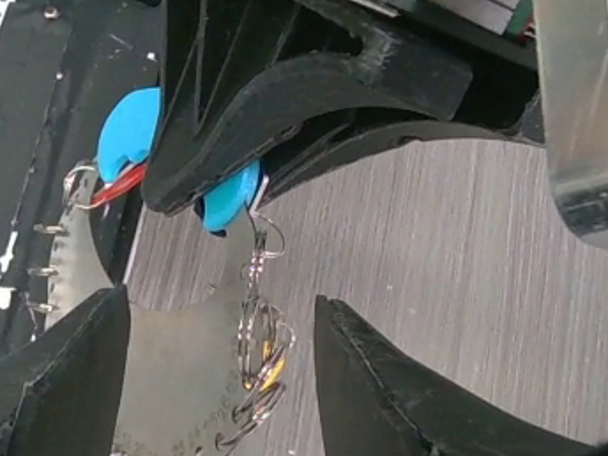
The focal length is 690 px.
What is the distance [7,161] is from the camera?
0.389m

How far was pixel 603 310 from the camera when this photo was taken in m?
0.540

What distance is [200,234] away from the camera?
0.429 m

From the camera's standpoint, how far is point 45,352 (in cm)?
10.1

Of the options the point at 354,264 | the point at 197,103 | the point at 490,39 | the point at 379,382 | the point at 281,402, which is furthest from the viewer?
the point at 354,264

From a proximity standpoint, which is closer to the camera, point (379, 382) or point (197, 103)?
point (379, 382)

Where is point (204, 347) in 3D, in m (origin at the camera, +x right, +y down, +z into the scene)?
(-0.026, 0.031, 0.180)

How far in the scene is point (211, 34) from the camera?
0.172 metres

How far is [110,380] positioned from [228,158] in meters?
0.070

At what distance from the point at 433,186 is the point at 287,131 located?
348mm

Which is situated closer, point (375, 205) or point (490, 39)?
point (490, 39)

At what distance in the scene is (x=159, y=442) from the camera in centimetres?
18.3

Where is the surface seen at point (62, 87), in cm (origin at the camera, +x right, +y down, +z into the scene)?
(-14.7, -8.5, 40.7)

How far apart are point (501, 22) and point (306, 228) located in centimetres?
34.3

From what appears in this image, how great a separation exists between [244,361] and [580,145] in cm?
11.0

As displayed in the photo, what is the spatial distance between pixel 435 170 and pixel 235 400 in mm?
362

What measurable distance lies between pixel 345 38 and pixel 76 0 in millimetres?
335

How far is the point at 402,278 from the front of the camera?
0.480 m

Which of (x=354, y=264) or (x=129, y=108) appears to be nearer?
(x=129, y=108)

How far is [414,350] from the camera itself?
47.5 centimetres

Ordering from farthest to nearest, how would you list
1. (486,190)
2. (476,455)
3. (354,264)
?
(486,190), (354,264), (476,455)

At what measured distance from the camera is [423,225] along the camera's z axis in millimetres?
492

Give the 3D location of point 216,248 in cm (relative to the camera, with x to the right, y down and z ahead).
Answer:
(-5.5, 1.3, 43.2)
